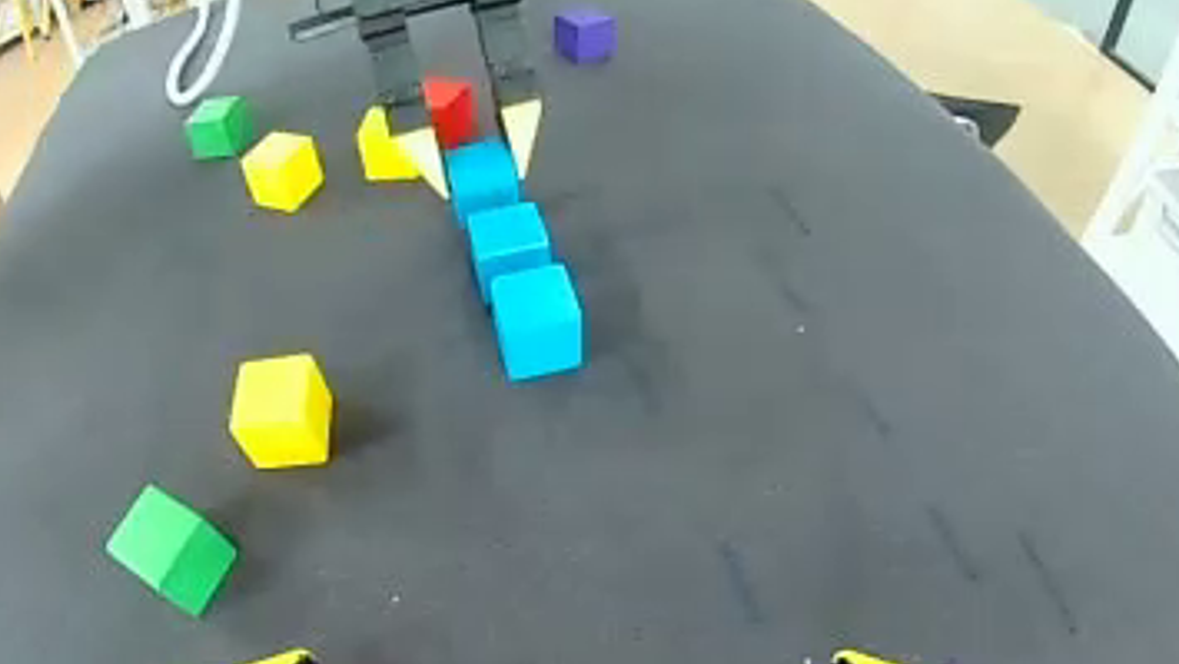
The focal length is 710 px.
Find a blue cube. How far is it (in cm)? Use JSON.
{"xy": [536, 310], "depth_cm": 25.8}
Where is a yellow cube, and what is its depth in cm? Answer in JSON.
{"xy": [280, 400], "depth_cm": 23.3}
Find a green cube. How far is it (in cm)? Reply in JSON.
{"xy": [161, 542], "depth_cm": 19.8}
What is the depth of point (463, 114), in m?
0.36
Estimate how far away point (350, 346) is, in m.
0.29
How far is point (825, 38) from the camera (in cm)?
47.4
